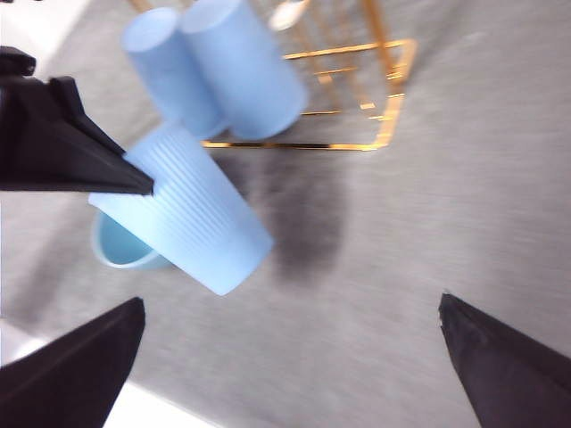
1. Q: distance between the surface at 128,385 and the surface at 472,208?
33.8 cm
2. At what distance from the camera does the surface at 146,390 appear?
36.2 cm
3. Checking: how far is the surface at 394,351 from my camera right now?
28.4 cm
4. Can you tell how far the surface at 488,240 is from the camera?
28.9 cm
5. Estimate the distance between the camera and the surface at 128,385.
37.4 cm
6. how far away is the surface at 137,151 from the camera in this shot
19.8 cm
